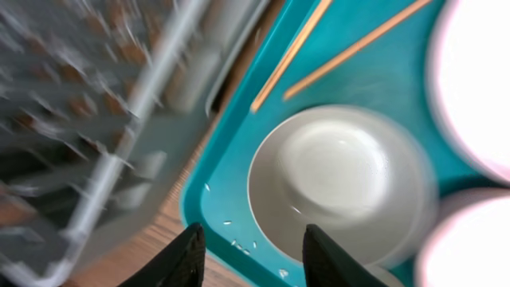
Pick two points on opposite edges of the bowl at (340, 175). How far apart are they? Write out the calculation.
Real span ≈ 15.1 cm
Edges: (248, 179), (435, 190)
Span in pixels = √((435 - 248)² + (190 - 179)²) = 187 px
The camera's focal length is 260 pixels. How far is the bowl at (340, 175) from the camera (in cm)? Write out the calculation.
Distance = focal length × real span / span in pixels = 260 × 15.1 / 187 = 21.0 cm
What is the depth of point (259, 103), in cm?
22.5
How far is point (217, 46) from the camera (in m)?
0.170
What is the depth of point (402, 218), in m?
0.187
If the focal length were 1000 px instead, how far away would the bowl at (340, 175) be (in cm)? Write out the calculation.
Distance = focal length × real span / span in pixels = 1000 × 15.1 / 187 = 80.7 cm
